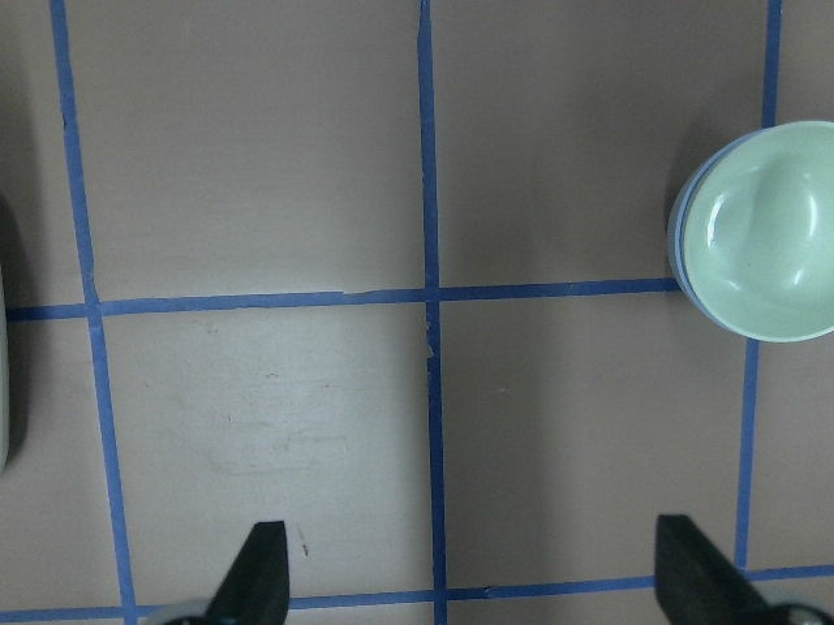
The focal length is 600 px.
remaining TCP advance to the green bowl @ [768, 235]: 27.8 centimetres.
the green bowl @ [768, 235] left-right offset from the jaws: Right by 23.0 centimetres.
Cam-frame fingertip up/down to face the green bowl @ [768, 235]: Up.
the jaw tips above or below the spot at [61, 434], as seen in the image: Below.
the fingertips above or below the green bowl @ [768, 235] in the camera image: Below.
